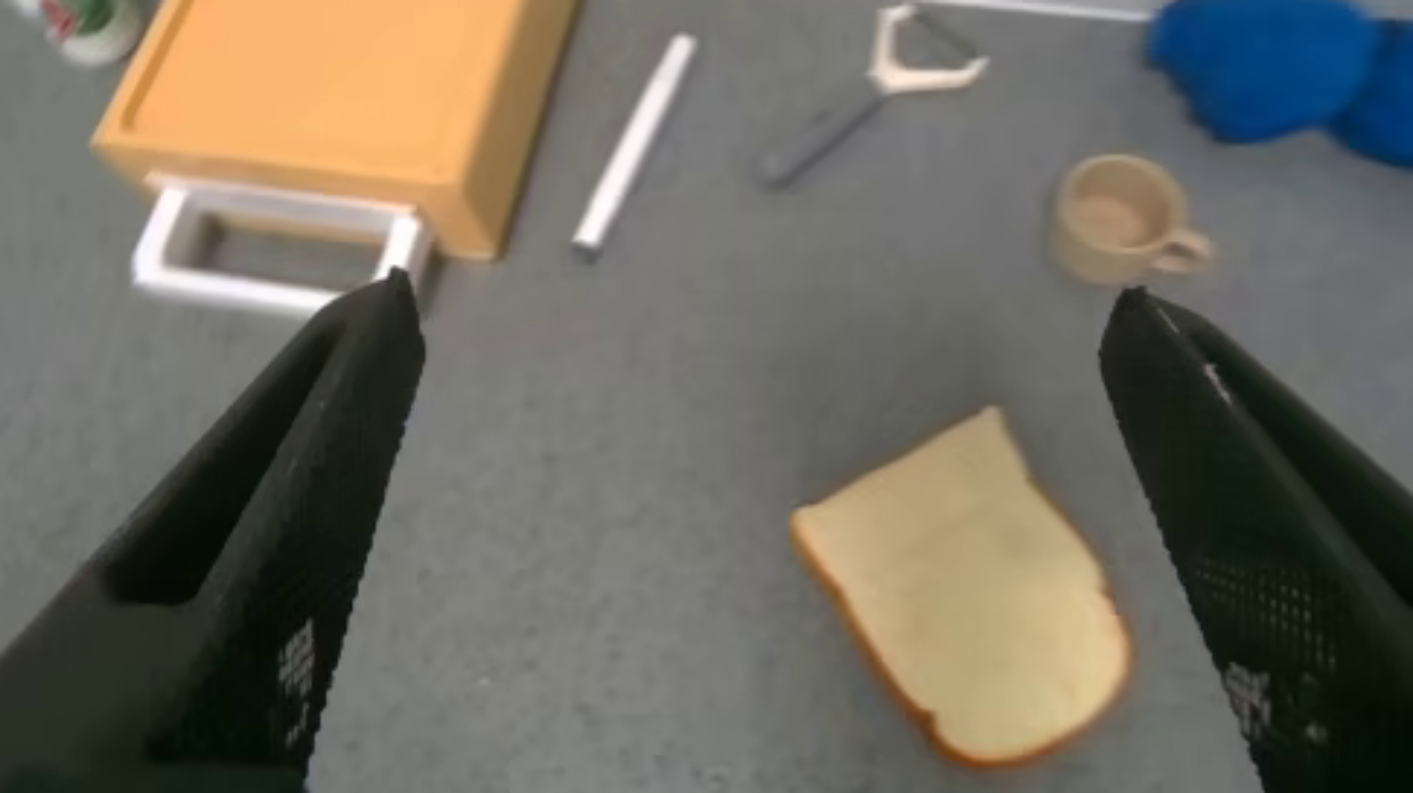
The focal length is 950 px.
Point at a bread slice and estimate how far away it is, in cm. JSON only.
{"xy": [951, 561], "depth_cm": 40.4}
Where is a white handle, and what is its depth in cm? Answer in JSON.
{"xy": [167, 246], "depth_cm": 48.3}
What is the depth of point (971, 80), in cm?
51.7
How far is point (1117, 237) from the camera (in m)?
0.46
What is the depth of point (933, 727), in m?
0.38
